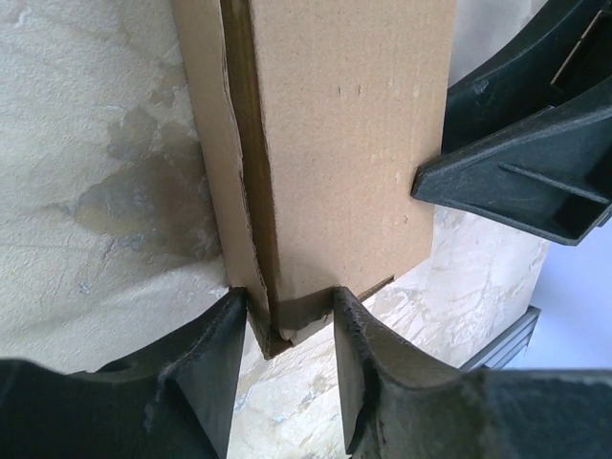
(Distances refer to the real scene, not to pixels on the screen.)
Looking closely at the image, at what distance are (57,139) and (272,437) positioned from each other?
0.219 metres

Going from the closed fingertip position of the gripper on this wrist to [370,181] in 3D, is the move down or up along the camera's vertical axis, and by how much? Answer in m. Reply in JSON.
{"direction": "up", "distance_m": 0.044}

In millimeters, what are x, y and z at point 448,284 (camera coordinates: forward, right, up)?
(358, 133, -50)

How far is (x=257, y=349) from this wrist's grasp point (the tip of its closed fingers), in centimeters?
7.6

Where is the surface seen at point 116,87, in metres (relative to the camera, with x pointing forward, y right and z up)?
(0.120, -0.063, 0.047)

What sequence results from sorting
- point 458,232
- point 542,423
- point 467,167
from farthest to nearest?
point 458,232 → point 467,167 → point 542,423

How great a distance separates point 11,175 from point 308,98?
9.1 cm

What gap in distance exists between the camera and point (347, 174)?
12.8 centimetres

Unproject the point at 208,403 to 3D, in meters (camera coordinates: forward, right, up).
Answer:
(0.083, -0.023, -0.038)

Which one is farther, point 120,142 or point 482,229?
point 482,229

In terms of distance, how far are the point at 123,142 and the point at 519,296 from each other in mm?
584

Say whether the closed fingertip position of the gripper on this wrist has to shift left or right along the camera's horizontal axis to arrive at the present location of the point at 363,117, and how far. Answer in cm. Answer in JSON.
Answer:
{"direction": "right", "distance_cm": 2.6}

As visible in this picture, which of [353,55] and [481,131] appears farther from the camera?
[481,131]

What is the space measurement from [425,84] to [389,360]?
10.6 centimetres

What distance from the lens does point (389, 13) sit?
0.116 meters

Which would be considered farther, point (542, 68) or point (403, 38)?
point (542, 68)

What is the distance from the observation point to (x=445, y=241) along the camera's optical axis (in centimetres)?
31.9

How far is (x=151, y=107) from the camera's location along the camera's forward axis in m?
0.129

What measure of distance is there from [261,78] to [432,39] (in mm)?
75

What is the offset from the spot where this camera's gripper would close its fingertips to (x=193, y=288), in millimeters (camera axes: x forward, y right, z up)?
(18, -44, 0)

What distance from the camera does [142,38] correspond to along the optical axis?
0.120 m

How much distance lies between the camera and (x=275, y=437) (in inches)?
9.81

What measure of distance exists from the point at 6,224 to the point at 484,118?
0.682ft

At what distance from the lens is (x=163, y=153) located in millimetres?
137

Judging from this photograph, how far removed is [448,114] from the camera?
0.186 meters

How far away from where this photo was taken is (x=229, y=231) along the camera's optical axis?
0.143m

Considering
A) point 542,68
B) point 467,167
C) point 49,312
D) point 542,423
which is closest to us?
point 542,423
